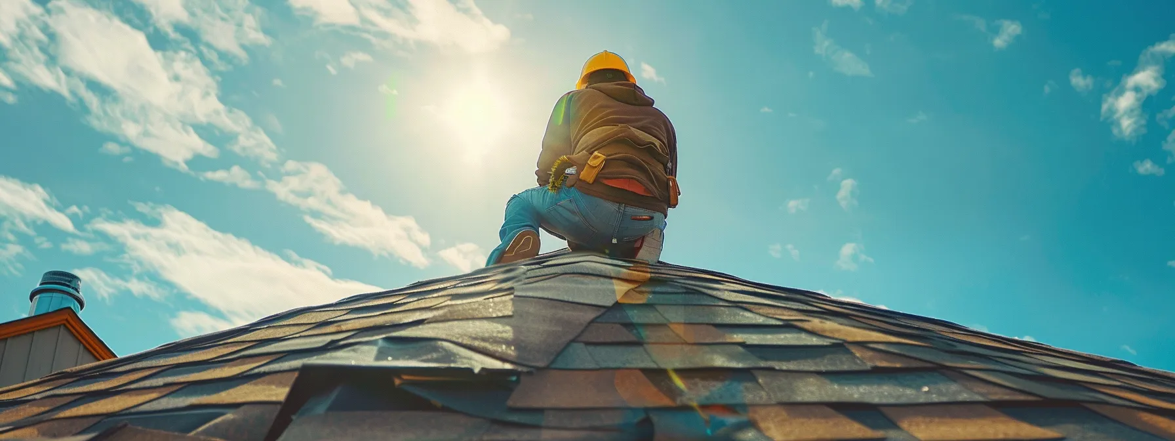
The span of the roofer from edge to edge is 0.6 meters.
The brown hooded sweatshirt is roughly 0.6 meters across.
